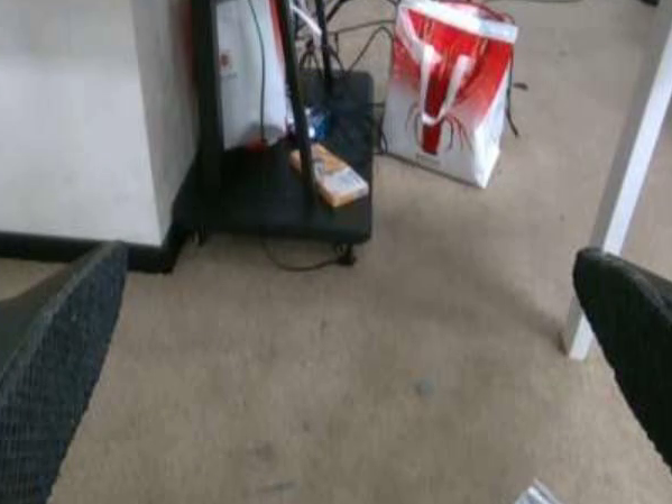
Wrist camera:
closest between the spot at x=358, y=458 and the spot at x=39, y=222	the spot at x=358, y=458
the spot at x=7, y=70 camera distance	914 mm
distance from camera to the spot at x=175, y=359	934 mm
lens-to-spot at x=462, y=159 distance	1358 mm
spatial distance the spot at x=358, y=458 to the spot at x=469, y=64	754 mm
depth at the spot at x=469, y=64	1261 mm
the spot at x=385, y=31 camera distance	2079 mm
